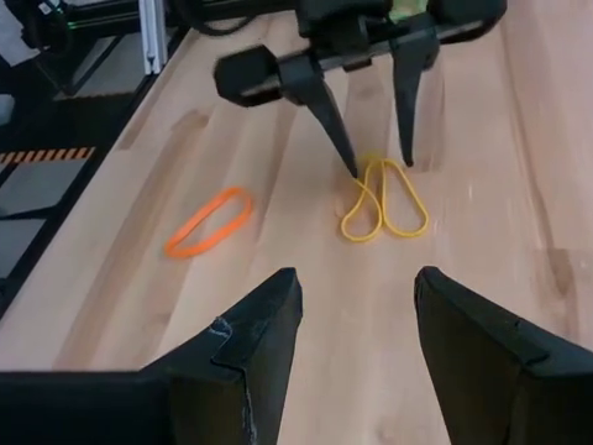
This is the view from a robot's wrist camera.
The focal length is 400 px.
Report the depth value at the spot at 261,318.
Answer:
7.6 centimetres
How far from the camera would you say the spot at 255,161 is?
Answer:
34.2 centimetres
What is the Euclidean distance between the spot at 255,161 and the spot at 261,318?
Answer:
27.6 centimetres
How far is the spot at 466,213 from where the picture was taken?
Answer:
25.6 centimetres
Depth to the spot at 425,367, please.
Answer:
20.8 centimetres
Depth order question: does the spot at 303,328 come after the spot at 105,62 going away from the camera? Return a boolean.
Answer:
false
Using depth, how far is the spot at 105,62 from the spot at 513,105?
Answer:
286.8 centimetres
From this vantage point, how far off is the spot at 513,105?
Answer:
30.2 centimetres
